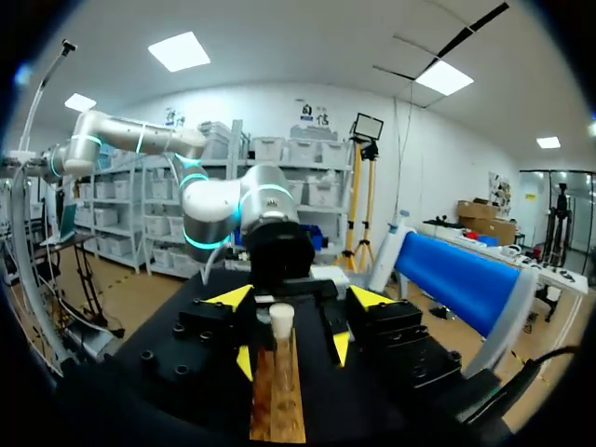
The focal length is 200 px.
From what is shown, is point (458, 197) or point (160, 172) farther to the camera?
point (458, 197)

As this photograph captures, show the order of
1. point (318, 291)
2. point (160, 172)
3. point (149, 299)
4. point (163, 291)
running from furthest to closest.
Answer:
point (160, 172), point (163, 291), point (149, 299), point (318, 291)

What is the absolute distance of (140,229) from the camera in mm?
2016

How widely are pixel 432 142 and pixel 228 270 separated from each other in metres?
3.185

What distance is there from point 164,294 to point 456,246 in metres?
3.000

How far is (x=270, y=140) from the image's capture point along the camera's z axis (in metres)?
1.736

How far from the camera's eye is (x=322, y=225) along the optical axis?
2.398 metres

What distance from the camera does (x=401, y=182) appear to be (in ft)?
7.986

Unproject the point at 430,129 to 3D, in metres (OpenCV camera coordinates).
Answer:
(2.023, -1.381, 2.381)

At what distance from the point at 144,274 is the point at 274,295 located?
263.2 cm

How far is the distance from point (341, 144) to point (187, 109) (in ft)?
7.259

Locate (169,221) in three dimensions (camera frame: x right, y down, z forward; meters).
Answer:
(-1.451, 0.039, 1.808)

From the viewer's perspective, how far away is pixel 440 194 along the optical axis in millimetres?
2499

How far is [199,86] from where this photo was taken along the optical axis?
209.6 cm

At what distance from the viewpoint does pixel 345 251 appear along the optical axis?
5.913 feet

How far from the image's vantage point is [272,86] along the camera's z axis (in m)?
2.190

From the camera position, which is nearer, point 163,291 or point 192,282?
point 192,282

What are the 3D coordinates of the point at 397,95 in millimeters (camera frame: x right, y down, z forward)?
(1375, -1768, 2197)

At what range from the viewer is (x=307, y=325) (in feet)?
1.418

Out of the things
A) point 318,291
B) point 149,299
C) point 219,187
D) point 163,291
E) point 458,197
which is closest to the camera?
point 318,291

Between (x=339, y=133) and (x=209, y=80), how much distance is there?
1.969 meters

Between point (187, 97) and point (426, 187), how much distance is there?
3.790 metres

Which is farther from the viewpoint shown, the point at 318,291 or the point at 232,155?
the point at 232,155
